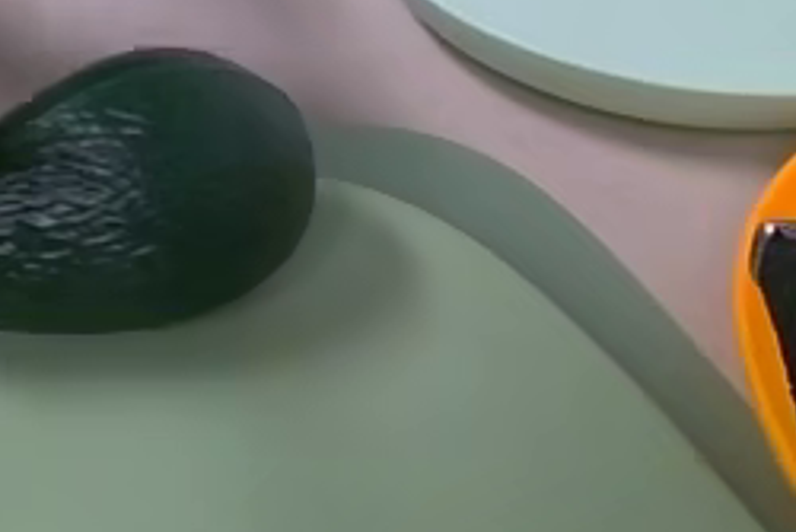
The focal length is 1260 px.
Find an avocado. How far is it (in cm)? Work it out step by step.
Position in the image: (141, 195)
Endpoints: (34, 100), (162, 324)
Size in pixels = √((162 - 34)² + (324 - 100)²) = 258 px
Actual size ≈ 5.0 cm
Depth = focal length × actual size / size in pixels = 1260 × 5.0 / 258 = 24.4 cm
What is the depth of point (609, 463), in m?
0.224
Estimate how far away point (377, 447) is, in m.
0.231
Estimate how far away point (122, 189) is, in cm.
23.4
